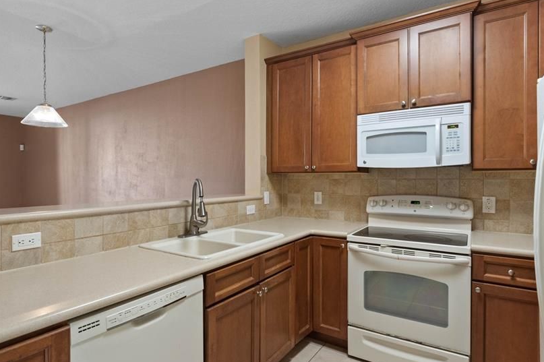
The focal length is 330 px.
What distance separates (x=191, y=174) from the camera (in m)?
4.01

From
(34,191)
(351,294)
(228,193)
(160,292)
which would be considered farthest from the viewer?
(34,191)

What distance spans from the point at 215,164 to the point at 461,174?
7.94 ft

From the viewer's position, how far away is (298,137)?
2824 millimetres

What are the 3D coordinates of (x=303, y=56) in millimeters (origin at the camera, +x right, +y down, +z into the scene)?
(263, -1057, 2796)

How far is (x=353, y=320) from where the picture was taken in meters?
2.29

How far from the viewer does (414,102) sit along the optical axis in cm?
231

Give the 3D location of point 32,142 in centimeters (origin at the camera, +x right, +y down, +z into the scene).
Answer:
(-499, -80, 660)

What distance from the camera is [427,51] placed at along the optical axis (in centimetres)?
227

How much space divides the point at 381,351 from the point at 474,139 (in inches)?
58.7

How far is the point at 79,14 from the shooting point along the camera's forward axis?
8.39ft

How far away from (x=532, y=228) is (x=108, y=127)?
17.3 feet

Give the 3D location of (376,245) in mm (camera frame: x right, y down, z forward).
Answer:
(679, 422, 2188)

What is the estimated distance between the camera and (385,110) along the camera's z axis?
2403 mm

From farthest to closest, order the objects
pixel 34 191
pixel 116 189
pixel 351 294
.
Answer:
1. pixel 34 191
2. pixel 116 189
3. pixel 351 294

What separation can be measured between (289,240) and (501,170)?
1.38 metres

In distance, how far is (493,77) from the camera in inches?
82.9

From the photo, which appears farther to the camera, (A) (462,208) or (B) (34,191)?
(B) (34,191)

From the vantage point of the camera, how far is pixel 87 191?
5.50 metres

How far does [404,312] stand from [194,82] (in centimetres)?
330

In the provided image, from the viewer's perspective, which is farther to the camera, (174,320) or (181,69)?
(181,69)

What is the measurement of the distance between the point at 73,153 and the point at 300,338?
537 centimetres

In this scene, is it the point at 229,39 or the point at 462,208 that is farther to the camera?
the point at 229,39
